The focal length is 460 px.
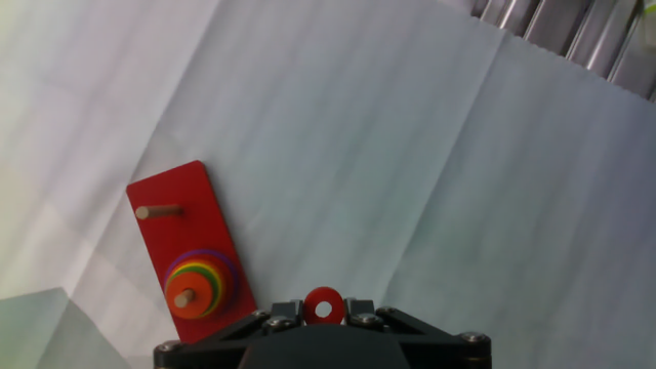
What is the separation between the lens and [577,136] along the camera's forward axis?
37.8 cm

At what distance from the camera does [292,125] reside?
0.368 metres

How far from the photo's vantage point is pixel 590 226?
0.373 m

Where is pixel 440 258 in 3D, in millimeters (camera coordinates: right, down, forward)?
(86, 62, 365)

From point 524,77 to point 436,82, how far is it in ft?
0.239

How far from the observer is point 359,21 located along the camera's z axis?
0.377 meters

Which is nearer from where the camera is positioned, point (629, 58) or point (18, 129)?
point (18, 129)

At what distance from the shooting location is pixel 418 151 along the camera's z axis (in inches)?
14.60

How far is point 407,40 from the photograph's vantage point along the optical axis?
377 mm

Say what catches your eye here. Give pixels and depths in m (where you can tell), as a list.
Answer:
- Hanoi block (323,305)
- bare peg (159,213): 0.308 m

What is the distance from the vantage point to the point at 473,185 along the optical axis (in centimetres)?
37.1

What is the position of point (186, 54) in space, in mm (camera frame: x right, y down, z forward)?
(-115, -99, 368)

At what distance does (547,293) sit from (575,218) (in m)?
0.064

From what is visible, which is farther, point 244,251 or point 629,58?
point 629,58

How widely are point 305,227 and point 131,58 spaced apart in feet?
0.625

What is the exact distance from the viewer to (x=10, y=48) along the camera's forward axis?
0.362 meters

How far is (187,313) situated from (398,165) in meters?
0.189

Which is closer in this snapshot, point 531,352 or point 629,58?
point 531,352
